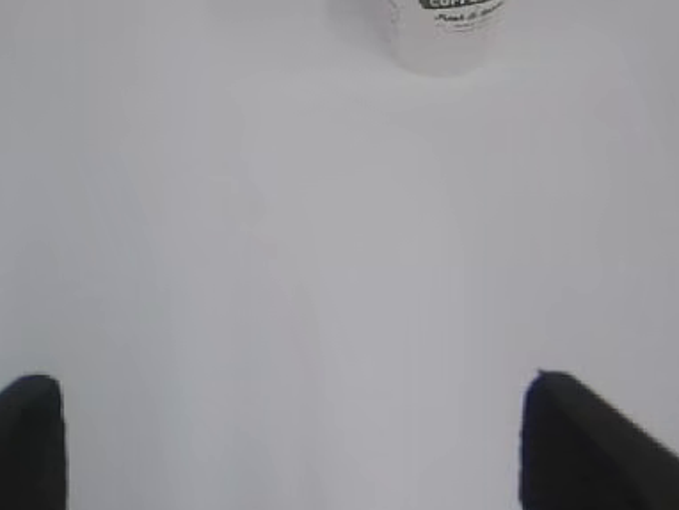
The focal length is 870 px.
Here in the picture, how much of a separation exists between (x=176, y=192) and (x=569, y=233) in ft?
0.646

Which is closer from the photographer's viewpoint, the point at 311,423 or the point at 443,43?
the point at 311,423

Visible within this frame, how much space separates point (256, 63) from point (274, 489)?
252 mm

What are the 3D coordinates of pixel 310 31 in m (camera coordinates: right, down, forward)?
(-0.017, -0.134, 0.518)

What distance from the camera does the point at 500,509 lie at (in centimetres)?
35.8

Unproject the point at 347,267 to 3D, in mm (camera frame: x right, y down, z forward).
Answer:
(4, 6, 421)

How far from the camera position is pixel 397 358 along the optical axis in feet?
1.294

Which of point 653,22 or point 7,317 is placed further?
point 653,22

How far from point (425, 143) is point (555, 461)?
37.2 centimetres

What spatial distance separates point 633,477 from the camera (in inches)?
3.62

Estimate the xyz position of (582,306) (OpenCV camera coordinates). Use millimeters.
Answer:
(111, 23, 413)

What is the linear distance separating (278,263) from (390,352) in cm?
7.0

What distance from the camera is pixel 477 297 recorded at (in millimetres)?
415

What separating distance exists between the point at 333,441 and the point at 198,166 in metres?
0.167

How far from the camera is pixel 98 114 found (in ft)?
1.554

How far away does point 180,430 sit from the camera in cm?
37.1

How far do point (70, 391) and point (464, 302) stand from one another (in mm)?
183

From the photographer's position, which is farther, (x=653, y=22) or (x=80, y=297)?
(x=653, y=22)

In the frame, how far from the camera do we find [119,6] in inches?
20.67

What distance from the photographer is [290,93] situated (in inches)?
19.22

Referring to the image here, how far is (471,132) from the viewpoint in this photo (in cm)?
47.6
